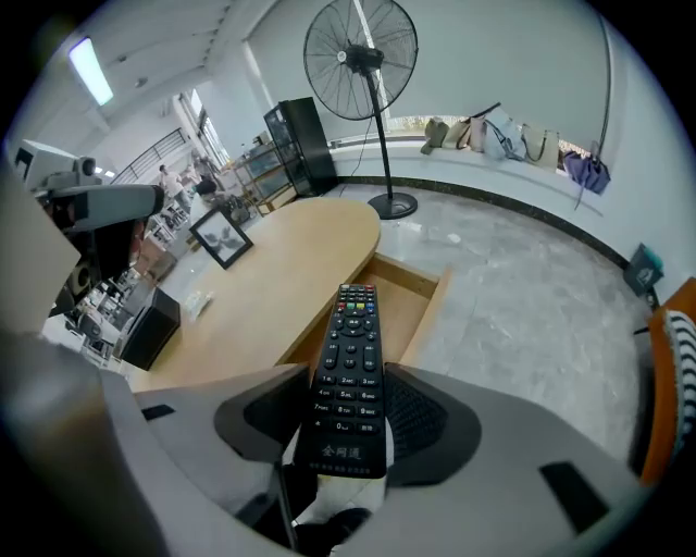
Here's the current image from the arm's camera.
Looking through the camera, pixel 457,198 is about 111.8 centimeters away.
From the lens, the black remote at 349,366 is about 9.8 centimeters away.
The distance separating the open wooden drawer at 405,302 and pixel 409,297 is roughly 1.6 centimeters.
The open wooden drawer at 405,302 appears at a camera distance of 33.8 centimeters.
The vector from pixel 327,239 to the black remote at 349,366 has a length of 29.5 centimeters.
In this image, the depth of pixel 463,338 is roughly 54.6 centimeters.
